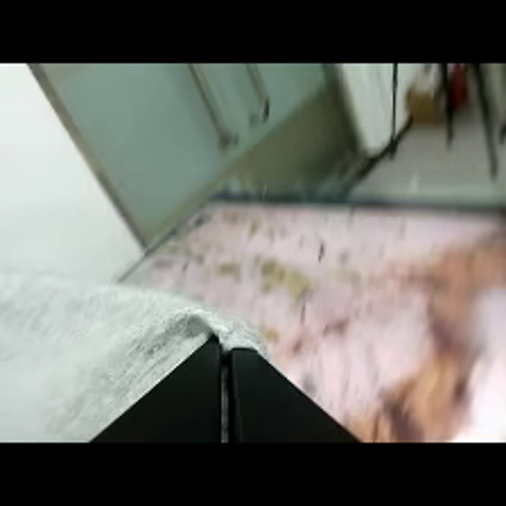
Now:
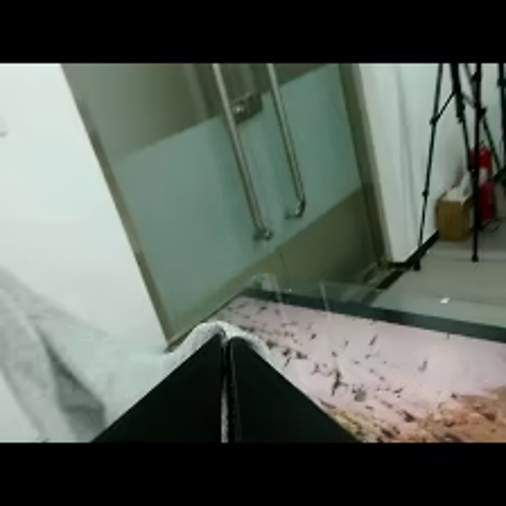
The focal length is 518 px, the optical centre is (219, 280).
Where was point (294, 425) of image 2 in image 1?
on the gripper
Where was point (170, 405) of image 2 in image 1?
on the gripper
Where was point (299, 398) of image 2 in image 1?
on the gripper
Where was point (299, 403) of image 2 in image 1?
on the gripper
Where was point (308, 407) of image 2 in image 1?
on the gripper
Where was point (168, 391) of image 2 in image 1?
on the gripper
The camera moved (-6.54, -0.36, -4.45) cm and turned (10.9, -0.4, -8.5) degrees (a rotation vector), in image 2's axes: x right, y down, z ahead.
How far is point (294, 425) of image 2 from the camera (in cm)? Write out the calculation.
Same point in image 1: it moves with the camera, so can't triangulate
Depth ≈ 13.1 cm
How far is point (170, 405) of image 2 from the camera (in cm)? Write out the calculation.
Same point in image 1: it moves with the camera, so can't triangulate
Depth ≈ 14.2 cm
